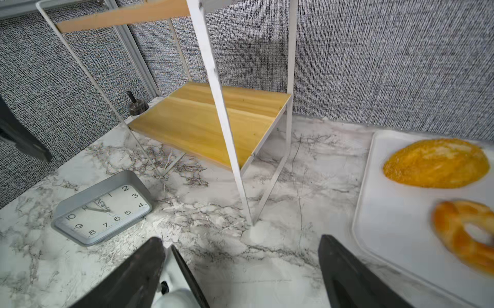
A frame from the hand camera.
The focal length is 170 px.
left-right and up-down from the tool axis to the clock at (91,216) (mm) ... left by 302 / down by 180
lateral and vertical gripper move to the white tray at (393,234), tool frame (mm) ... right by 258 / down by 164
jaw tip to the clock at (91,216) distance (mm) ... 399
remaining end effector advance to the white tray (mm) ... 141
